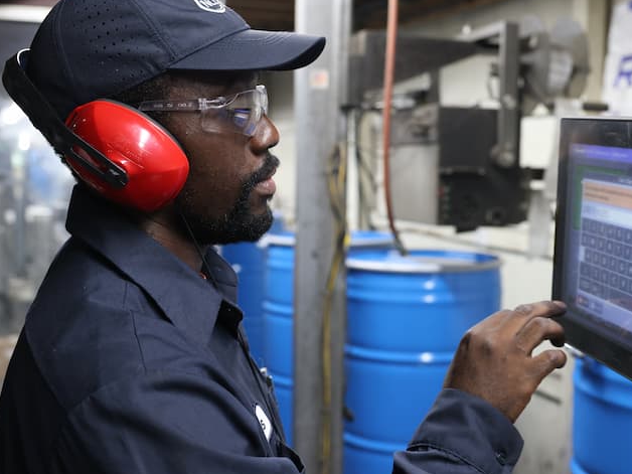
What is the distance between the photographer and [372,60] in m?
2.66

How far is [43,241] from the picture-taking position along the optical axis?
4.56m

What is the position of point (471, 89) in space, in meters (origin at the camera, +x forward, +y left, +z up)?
(4.34, -0.82, 0.79)

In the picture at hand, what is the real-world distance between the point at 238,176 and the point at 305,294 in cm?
165

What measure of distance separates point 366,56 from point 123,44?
169cm

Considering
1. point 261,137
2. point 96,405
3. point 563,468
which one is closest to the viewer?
point 96,405

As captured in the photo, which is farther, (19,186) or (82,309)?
(19,186)

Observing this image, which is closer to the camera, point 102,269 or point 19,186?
point 102,269

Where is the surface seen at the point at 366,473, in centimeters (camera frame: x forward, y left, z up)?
(294, -18, -84)

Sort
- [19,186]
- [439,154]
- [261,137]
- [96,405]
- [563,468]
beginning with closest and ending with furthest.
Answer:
1. [96,405]
2. [261,137]
3. [439,154]
4. [563,468]
5. [19,186]

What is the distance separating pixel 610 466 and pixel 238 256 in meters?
2.68

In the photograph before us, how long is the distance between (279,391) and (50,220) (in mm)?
1884

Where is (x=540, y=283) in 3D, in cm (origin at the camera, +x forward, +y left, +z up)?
(366, -101, -21)

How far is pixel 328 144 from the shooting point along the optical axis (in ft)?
8.91

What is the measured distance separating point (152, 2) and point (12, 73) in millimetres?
217

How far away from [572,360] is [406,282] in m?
1.01

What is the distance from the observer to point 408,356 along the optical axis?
9.34 ft

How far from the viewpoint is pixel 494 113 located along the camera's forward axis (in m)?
2.69

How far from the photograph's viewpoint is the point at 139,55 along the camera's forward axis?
1.05m

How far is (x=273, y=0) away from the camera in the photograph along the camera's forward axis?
522cm

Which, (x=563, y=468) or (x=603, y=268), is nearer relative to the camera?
(x=603, y=268)

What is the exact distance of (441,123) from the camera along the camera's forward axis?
260cm

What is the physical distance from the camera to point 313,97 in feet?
8.82
